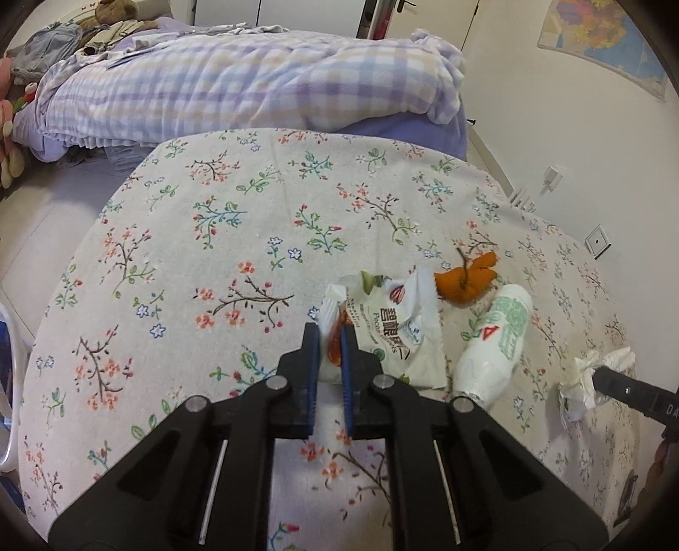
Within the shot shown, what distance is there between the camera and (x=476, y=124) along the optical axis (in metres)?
1.550

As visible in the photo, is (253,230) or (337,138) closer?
(253,230)

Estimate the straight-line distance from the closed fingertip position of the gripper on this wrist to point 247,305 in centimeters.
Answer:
5.4

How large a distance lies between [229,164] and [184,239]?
0.328ft

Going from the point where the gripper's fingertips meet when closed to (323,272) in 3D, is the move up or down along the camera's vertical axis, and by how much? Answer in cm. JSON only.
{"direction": "up", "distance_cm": 3.1}

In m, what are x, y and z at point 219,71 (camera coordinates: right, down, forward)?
(-0.168, -0.300, 0.292)

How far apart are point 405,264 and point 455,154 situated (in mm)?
264

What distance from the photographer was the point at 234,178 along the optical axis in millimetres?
218

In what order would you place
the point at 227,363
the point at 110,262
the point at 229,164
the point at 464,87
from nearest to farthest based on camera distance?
the point at 227,363 < the point at 110,262 < the point at 229,164 < the point at 464,87

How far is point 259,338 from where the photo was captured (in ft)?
0.456

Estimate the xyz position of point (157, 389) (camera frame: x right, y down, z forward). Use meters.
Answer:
(-0.093, 0.066, 0.107)

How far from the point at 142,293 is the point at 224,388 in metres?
0.083

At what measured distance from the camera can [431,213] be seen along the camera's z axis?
0.234 meters

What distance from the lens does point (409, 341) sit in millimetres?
136

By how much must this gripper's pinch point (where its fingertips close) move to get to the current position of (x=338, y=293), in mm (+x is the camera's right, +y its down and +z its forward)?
(5, -21, 1)

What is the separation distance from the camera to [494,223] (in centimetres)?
24.7

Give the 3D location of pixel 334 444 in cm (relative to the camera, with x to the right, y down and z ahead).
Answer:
(0.3, 9.0, 11.0)

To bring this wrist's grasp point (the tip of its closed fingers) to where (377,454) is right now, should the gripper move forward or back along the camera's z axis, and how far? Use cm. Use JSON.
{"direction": "back", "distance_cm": 2.2}

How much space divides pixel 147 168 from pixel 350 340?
0.918 feet

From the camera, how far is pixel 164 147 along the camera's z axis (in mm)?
254

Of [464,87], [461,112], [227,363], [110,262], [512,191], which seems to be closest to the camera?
[227,363]

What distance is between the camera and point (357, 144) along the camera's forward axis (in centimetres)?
25.4

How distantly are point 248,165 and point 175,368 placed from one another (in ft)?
0.620

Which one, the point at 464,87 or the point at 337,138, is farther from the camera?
the point at 464,87

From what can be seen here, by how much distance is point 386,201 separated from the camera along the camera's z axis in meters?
0.230

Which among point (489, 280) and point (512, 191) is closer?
point (489, 280)

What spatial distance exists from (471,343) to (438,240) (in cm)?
10.6
